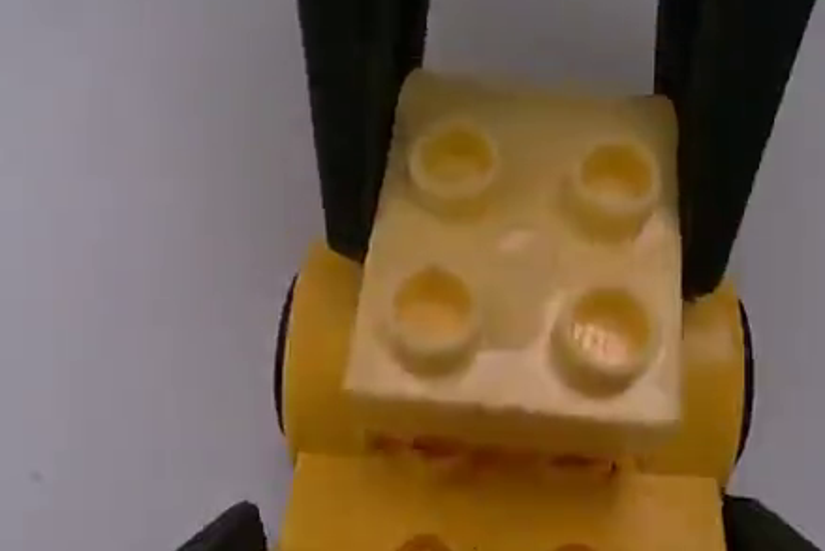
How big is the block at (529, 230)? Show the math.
True size ≈ 4.0 cm
Edge pixels: (506, 444), (544, 92)
Size in pixels = √((544 − 506)² + (444 − 92)²) = 354 px
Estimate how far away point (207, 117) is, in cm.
15.0
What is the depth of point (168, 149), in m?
0.144
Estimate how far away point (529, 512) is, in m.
0.081
